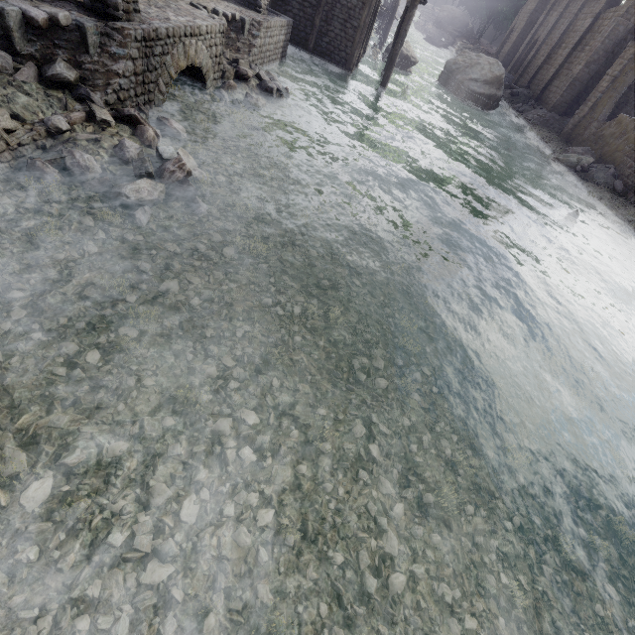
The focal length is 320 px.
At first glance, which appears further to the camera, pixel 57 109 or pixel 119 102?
pixel 119 102

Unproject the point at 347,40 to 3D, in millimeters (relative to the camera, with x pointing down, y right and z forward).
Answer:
(-15776, 1722, 18062)

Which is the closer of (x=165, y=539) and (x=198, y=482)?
(x=165, y=539)

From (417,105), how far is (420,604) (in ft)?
91.0

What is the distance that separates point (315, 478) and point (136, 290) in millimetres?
3708

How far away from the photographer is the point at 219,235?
6.15 m

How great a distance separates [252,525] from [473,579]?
2.94 m

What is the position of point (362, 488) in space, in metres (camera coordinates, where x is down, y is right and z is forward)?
(2.27, 0.60, 4.21)

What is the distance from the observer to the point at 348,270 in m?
7.15

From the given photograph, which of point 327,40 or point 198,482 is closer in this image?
point 198,482

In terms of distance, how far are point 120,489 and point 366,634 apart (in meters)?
2.95

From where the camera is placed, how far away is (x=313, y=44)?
18.4 m

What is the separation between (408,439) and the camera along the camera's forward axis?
4.99m

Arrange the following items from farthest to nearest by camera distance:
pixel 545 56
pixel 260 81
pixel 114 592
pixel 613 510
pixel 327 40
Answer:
pixel 545 56 → pixel 327 40 → pixel 260 81 → pixel 613 510 → pixel 114 592

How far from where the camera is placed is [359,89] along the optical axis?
1920cm

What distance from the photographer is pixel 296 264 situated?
662cm

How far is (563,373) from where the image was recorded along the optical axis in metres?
7.75

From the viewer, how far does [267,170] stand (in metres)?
8.61

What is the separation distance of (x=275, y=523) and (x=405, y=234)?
8.19 meters

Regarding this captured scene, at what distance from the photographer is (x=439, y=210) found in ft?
38.5

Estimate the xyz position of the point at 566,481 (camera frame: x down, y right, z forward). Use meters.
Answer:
(2.90, 4.39, 5.61)

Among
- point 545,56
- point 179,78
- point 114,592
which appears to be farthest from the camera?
point 545,56

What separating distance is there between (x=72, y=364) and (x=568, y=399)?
9.29 m
